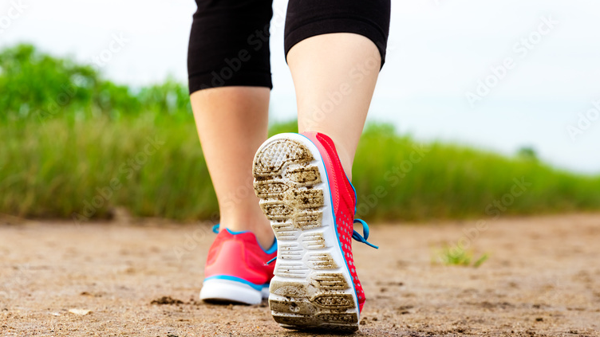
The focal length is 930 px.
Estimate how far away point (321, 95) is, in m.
1.112
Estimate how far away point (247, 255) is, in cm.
135.6
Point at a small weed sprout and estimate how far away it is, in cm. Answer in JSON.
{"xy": [460, 256], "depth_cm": 201.4}
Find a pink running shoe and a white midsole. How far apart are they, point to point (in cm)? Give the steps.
Pink running shoe: pixel (309, 233), depth ≈ 107.2 cm
White midsole: pixel (324, 226), depth ≈ 107.1 cm
Difference across the image ≈ 1.8 cm
Depth difference = 107.2 - 107.1 = 0.1 cm
Total distance = √(difference across the image² + depth difference²) = √(1.8² + 0.1²) = 1.8 cm
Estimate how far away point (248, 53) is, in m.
1.377
